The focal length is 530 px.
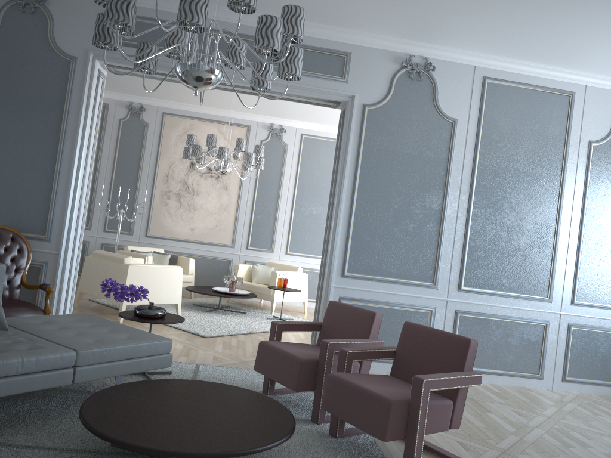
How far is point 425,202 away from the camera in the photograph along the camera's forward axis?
14.5 feet

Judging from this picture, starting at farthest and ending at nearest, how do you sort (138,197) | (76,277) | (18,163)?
1. (138,197)
2. (76,277)
3. (18,163)

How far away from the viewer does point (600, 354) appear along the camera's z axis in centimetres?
460

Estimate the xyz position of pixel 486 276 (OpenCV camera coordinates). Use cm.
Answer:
(153, 48, 448)

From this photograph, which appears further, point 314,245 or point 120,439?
point 314,245

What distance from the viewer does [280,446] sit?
2521mm

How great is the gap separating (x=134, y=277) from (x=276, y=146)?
3.48m

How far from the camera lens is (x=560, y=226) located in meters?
4.57

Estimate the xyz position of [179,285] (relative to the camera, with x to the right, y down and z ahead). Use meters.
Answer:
(-1.32, 0.70, 5.58)

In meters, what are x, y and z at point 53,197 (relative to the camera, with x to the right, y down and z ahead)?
(-1.93, -0.17, 4.04)

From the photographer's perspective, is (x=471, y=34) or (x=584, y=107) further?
(x=584, y=107)

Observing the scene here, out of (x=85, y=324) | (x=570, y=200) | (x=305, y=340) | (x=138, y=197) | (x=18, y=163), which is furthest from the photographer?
(x=138, y=197)

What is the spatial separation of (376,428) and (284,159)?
19.4ft

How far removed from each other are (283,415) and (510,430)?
5.67 feet

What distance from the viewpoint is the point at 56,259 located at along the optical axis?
13.3 feet

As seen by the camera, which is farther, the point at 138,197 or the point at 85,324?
the point at 138,197

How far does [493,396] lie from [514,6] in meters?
2.84

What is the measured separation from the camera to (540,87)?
4565mm

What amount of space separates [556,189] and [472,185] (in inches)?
30.1

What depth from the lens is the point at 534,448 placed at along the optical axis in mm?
3008

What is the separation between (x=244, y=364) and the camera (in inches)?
159

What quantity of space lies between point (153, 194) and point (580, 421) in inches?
237

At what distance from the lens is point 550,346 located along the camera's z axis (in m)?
4.54
